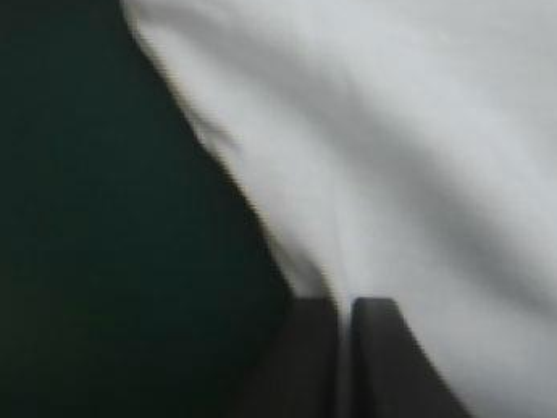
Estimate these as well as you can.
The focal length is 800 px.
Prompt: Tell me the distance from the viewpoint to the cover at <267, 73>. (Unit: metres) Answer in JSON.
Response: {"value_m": 0.122}

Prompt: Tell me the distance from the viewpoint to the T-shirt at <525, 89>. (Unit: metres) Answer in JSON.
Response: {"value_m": 0.125}

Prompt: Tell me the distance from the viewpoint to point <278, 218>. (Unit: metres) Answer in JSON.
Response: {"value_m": 0.122}

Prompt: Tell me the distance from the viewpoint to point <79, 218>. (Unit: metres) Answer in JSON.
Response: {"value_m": 0.123}

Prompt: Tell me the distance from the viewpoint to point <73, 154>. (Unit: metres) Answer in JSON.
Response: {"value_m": 0.123}

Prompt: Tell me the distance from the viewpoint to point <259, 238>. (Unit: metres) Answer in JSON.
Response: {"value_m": 0.123}

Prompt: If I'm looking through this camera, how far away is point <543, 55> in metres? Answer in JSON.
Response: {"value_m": 0.126}

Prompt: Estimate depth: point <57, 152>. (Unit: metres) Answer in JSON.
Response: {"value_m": 0.123}

